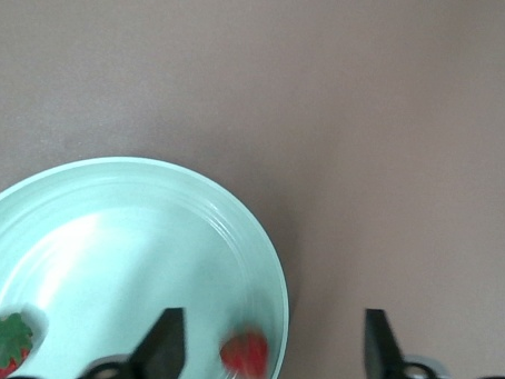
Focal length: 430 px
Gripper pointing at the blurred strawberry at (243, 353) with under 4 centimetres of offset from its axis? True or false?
false
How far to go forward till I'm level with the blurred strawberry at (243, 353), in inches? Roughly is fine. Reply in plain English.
The along-axis distance from the fingertips to the blurred strawberry at (243, 353) works out to 4 inches.
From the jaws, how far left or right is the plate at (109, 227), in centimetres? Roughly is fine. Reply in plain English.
The lateral move that lines the hand up with the plate at (109, 227) is 11 centimetres to the left.
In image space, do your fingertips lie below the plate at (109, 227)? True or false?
True.
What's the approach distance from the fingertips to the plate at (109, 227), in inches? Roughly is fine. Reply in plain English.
The gripper's remaining advance to be level with the plate at (109, 227) is 4 inches.
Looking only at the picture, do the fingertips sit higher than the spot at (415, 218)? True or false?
False.
